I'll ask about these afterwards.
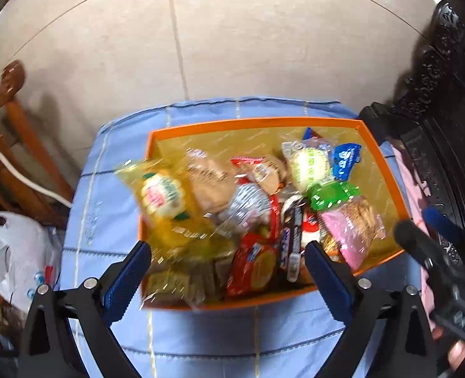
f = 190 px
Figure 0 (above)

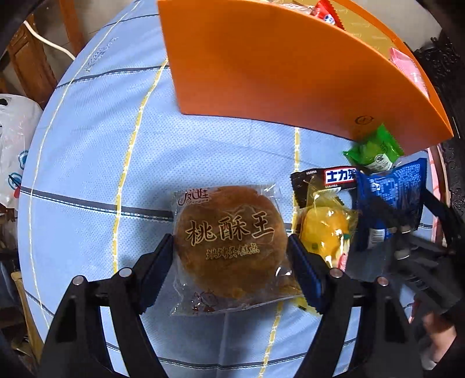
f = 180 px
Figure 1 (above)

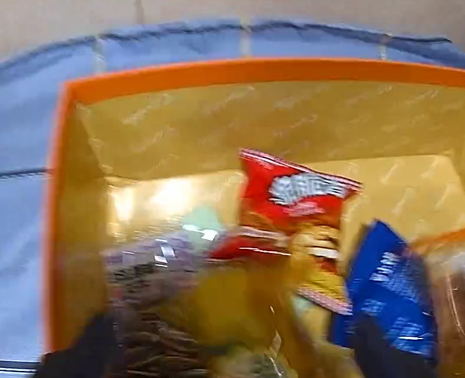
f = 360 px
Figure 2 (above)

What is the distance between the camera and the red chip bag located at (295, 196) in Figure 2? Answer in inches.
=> Somewhere near 9.7 inches.
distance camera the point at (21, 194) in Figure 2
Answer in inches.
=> It's roughly 10.6 inches from the lens.
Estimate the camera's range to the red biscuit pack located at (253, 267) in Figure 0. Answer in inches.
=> About 6.8 inches from the camera.
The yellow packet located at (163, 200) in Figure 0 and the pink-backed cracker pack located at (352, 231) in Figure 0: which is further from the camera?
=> The pink-backed cracker pack is more distant.
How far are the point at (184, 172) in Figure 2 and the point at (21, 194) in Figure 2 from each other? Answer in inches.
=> Approximately 5.5 inches.
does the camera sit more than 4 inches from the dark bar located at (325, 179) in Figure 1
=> yes
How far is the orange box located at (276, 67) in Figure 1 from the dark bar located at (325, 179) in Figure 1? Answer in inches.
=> I'd say 4.2 inches.
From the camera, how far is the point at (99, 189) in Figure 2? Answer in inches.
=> 9.6 inches from the camera.
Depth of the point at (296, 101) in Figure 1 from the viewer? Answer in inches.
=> That's 4.9 inches.
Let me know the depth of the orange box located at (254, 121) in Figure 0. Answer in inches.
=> About 9.7 inches from the camera.
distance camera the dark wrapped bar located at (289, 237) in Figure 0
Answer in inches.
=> The dark wrapped bar located at (289, 237) in Figure 0 sits about 7.9 inches away.
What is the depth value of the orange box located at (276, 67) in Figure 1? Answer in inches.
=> The orange box located at (276, 67) in Figure 1 sits about 3.6 inches away.
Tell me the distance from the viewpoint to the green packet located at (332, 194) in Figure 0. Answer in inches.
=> Close to 7.5 inches.
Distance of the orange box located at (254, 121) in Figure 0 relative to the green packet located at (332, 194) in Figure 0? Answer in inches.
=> I get 5.4 inches.
